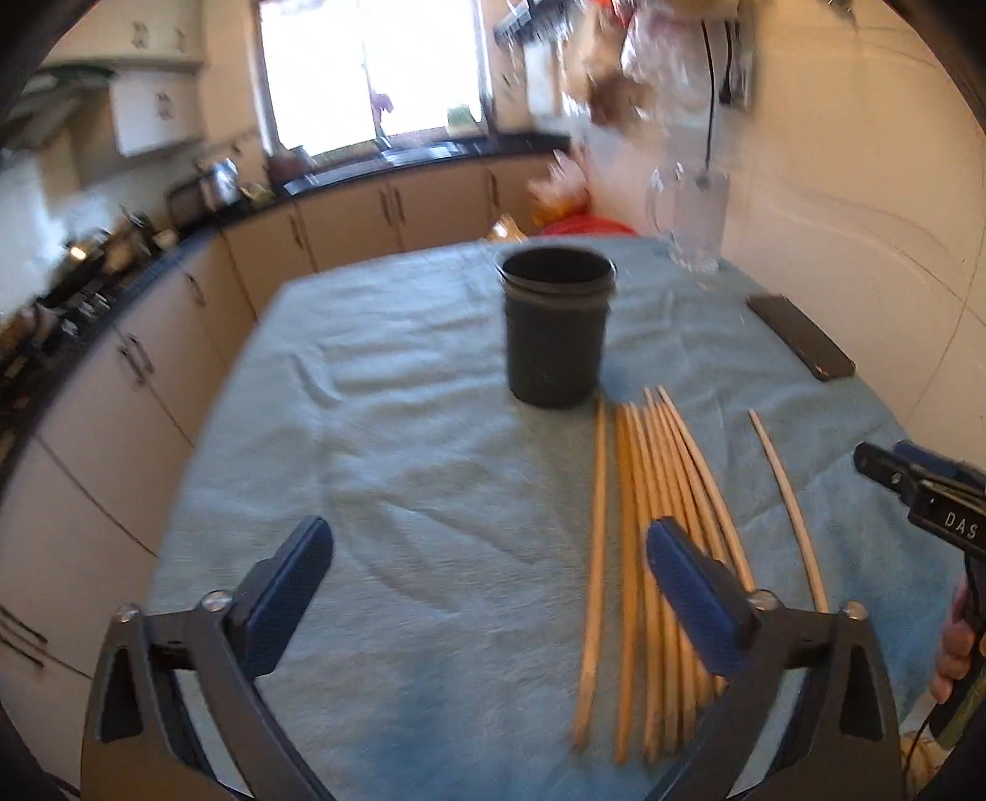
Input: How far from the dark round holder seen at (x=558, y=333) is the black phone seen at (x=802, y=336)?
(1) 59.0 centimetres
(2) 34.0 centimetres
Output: (2)
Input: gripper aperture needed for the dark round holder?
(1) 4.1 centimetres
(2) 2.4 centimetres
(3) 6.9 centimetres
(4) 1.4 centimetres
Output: (3)
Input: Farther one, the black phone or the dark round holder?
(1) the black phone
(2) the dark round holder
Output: (1)
